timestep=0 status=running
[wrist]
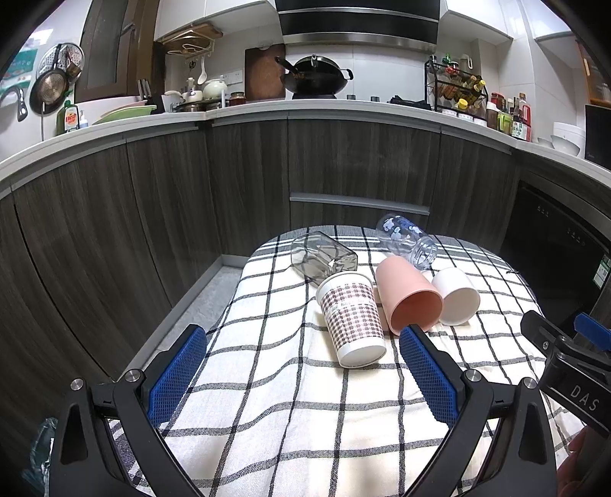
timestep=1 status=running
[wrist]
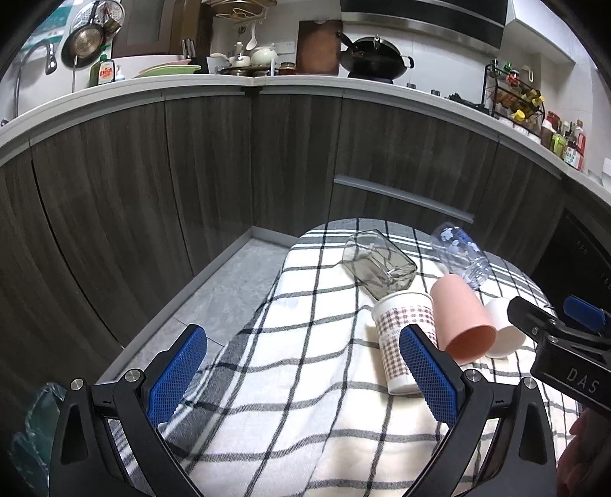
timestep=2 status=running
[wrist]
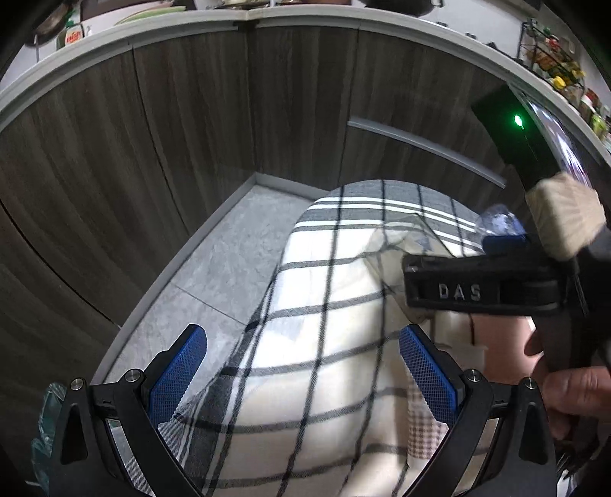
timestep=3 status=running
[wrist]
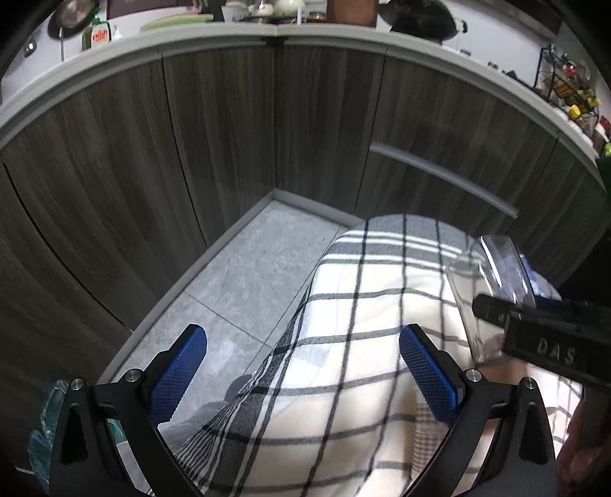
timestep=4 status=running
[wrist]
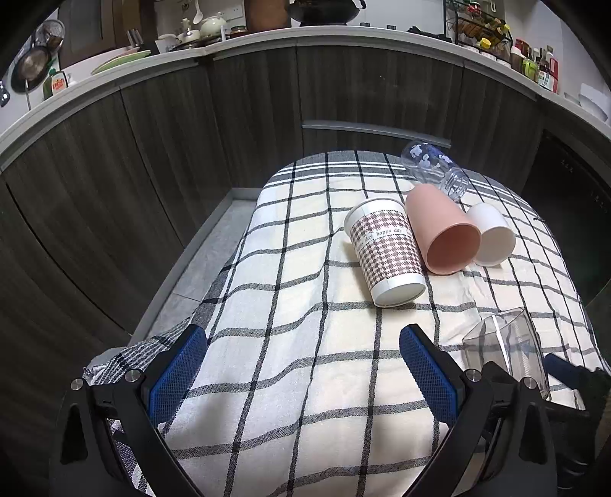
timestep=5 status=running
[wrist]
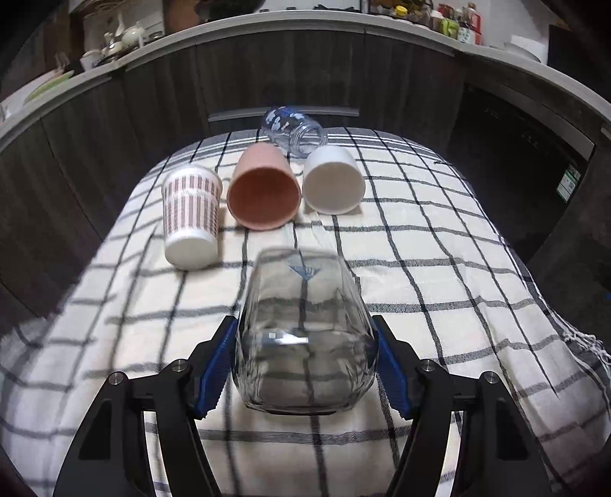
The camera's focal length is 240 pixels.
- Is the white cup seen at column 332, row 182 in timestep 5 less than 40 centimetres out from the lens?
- yep
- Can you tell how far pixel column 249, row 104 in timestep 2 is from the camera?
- 73 centimetres
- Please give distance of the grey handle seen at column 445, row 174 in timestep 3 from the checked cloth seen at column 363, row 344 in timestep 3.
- 67 centimetres
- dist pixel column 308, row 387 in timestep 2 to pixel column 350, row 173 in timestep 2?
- 79 centimetres
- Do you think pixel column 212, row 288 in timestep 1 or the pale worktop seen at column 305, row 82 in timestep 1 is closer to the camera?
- the pale worktop seen at column 305, row 82 in timestep 1
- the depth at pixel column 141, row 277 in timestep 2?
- 59 centimetres
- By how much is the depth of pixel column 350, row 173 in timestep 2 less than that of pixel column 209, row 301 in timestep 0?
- 19 centimetres
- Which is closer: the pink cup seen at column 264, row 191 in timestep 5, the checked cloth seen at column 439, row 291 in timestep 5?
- the checked cloth
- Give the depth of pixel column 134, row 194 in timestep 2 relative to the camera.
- 47 centimetres
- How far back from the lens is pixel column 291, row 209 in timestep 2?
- 99 centimetres
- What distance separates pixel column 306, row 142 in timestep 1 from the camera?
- 83 centimetres
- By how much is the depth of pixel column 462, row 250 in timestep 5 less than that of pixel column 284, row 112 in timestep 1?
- 56 centimetres
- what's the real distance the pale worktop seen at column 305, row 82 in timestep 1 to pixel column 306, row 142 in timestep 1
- 25 centimetres
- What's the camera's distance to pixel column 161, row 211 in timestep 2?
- 59 centimetres
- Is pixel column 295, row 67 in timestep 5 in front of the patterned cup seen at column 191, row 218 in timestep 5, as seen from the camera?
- nope
